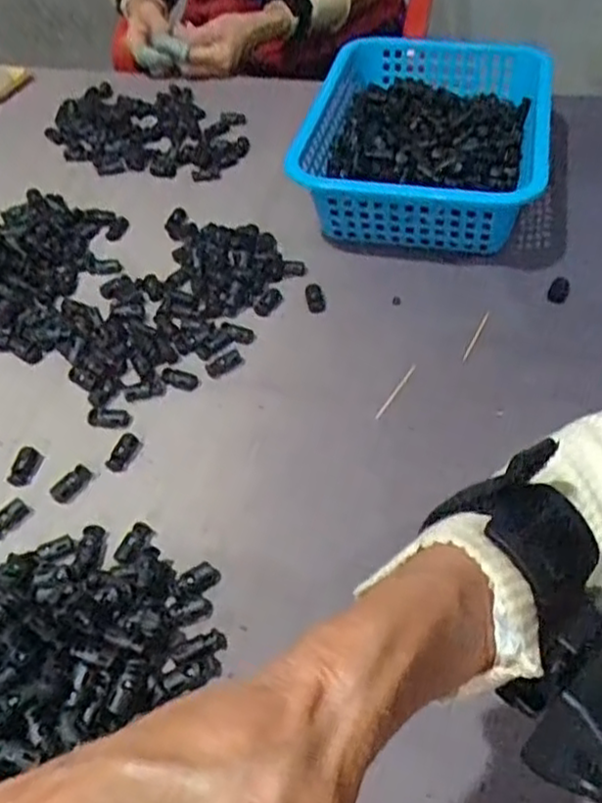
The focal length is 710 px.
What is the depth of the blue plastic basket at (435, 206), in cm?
68.3
